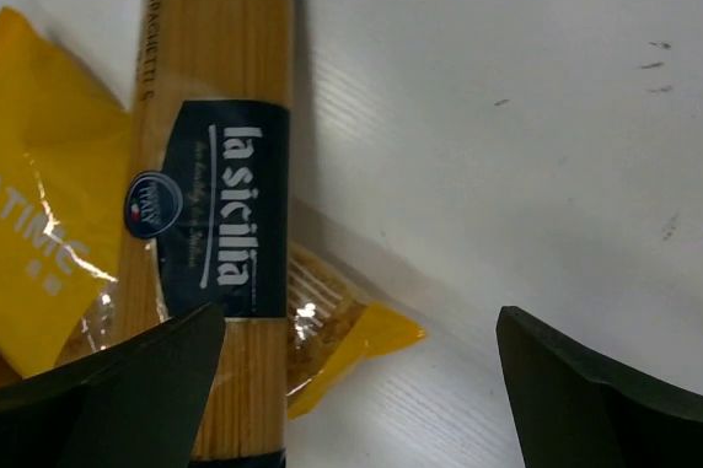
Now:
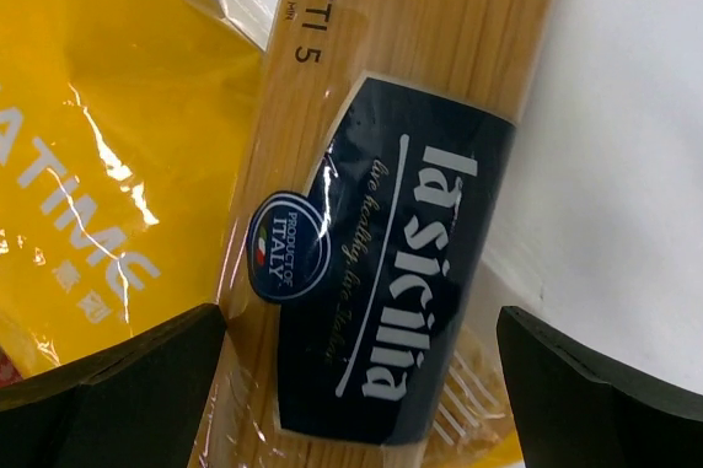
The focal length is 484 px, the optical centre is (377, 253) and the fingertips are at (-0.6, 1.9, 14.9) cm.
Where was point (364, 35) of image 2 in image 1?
[174, 77]
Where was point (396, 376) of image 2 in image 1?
[239, 267]
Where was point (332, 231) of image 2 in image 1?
[179, 187]
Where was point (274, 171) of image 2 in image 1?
[138, 162]
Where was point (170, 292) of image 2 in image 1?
[96, 259]
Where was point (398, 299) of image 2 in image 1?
[228, 217]
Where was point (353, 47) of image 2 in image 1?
[171, 84]
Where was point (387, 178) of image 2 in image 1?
[207, 150]
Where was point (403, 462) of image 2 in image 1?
[263, 333]
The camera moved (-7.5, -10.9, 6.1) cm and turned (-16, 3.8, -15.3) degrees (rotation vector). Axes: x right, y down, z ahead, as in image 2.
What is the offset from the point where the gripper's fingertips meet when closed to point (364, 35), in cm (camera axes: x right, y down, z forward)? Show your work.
Same point in image 1: (174, 77)
Lens distortion: small
Without the rotation = (174, 77) rotated by (16, -3.8, 15.3) degrees = (180, -173)
Parallax in y = -173 - 35 = -208 px
Pixels from centre = -173 - 253 = -426 px
Depth = (focal length × move down - pixels from centre × move ahead) / parallax = (484 × (-10.9) - (-426) × 6.1) / (-208) = (-5275.6 - (-2598.6)) / (-208) = -2677 / (-208) = 12.9 cm
Right of the camera = (x - centre x) × depth / focal length = (364 - 377) × 12.9 / 484 = -0.3 cm
Down from the camera = (y - centre y) × depth / focal length = (35 - 253) × 12.9 / 484 = -5.8 cm
From the fingertips = (right, down, depth) - fingertips = (-0.3, -5.8, 12.9) - (-0.6, 1.9, 14.9) = (0.3, -7.7, -2.0) cm
Between the fingers? no
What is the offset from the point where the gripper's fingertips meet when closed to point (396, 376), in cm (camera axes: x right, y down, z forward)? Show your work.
Same point in image 1: (239, 267)
Lens distortion: small
Without the rotation = (239, 267) rotated by (16, -3.8, 15.3) degrees = (217, 85)
Parallax in y = 85 - 376 = -291 px
Pixels from centre = 85 - 253 = -168 px
Depth = (focal length × move down - pixels from centre × move ahead) / parallax = (484 × (-10.9) - (-168) × 6.1) / (-291) = (-5275.6 - (-1024.8)) / (-291) = -4250.8 / (-291) = 14.6 cm
Right of the camera = (x - centre x) × depth / focal length = (396 - 377) × 14.6 / 484 = 0.6 cm
Down from the camera = (y - centre y) × depth / focal length = (376 - 253) × 14.6 / 484 = 3.7 cm
From the fingertips = (right, down, depth) - fingertips = (0.6, 3.7, 14.6) - (-0.6, 1.9, 14.9) = (1.2, 1.8, -0.3) cm
Between the fingers? yes
